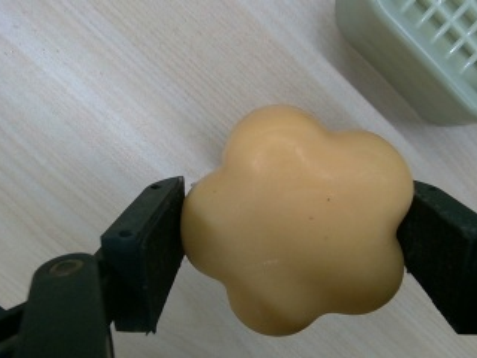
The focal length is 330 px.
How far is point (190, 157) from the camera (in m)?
0.156
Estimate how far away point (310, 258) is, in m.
0.072
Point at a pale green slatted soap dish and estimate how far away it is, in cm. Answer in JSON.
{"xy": [474, 57], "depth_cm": 13.7}
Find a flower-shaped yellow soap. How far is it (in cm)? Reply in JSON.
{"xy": [292, 214], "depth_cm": 7.0}
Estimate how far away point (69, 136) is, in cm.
15.3
